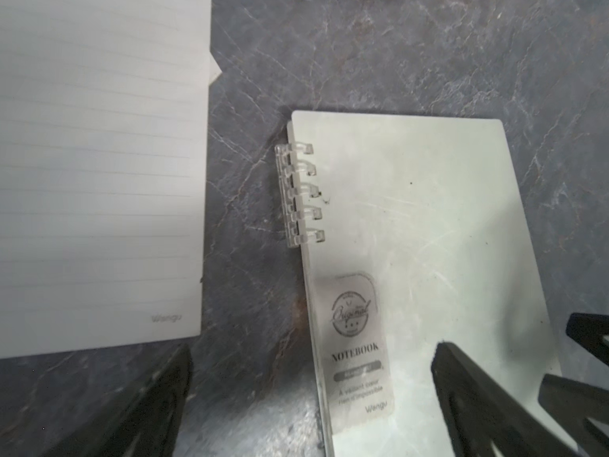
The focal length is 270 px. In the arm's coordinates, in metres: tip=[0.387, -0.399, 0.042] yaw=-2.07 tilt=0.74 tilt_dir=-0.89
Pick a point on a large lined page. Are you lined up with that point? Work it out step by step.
Large lined page: at (67, 70)
Going straight down, the gripper lands at: (288, 343)
Offset right in the picture ≈ -0.095 m
Offset up in the picture ≈ 0.103 m
Picture right, in the arm's axes = (cos(yaw), sin(yaw)) = (cos(-2.07), sin(-2.07)) = (-0.479, -0.878)
Picture up, in the arm's axes = (-sin(yaw), cos(yaw)) = (0.878, -0.479)
Move = offset right · picture right + offset up · picture up = -0.095 · (-0.479, -0.878) + 0.103 · (0.878, -0.479) = (0.136, 0.034) m
Target = tip + move = (0.387, -0.399) + (0.136, 0.034) = (0.523, -0.365) m
Length of the move = √(0.136² + 0.034²) = 0.140 m
Lined up (within 0.02 m)? 0.140 ≥ 0.02, so no
